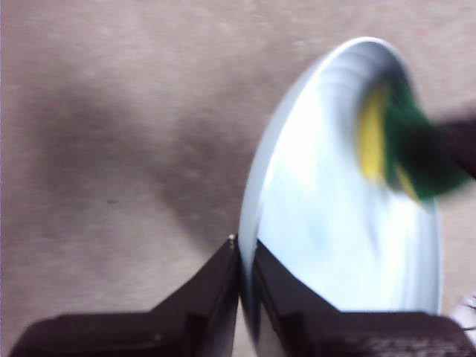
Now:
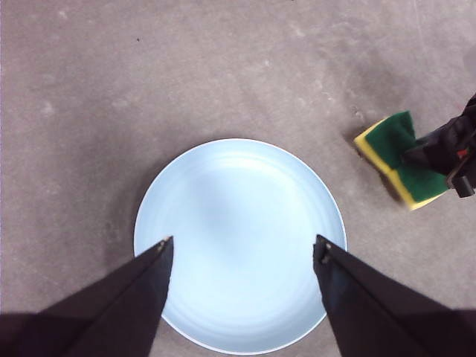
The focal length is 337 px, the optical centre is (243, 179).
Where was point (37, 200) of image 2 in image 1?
out of view
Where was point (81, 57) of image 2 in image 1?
out of view
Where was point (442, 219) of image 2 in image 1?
hidden
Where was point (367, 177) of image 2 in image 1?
hidden
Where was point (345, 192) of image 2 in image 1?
hidden
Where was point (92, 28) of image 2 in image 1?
out of view
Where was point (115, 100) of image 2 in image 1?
out of view
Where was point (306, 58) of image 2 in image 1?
out of view
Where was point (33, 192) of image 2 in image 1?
out of view
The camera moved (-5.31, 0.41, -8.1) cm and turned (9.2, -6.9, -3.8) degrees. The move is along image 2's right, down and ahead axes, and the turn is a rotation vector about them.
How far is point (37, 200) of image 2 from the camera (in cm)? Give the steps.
In image 1: out of view, so can't triangulate
Estimated depth ≈ 31.8 cm
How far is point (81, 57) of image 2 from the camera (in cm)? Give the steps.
In image 1: out of view, so can't triangulate
Estimated depth ≈ 38.3 cm
